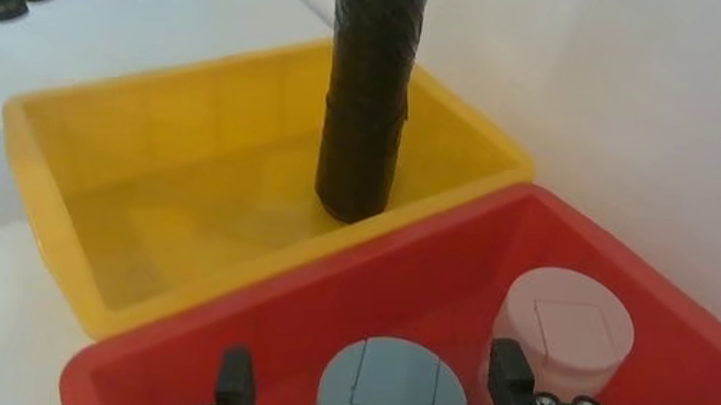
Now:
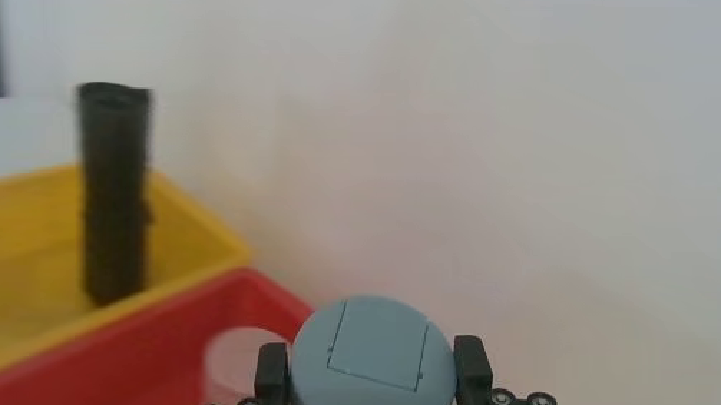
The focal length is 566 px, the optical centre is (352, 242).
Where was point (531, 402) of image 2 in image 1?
on the gripper
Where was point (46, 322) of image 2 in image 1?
[276, 230]
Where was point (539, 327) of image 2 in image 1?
out of view
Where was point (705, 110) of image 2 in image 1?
out of view
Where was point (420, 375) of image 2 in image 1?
moved
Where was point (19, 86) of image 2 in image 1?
out of view
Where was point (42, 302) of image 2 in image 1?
[271, 206]
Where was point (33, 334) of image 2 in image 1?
[263, 242]
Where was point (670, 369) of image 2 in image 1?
out of view
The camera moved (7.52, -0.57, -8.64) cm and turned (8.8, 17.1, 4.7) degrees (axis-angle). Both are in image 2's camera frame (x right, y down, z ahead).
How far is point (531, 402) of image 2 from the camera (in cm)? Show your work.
Same point in image 1: it moves with the camera, so can't triangulate
Depth by eye ≈ 14.9 cm
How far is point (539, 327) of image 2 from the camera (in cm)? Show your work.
Same point in image 1: out of view, so can't triangulate
Depth by eye ≈ 32.9 cm
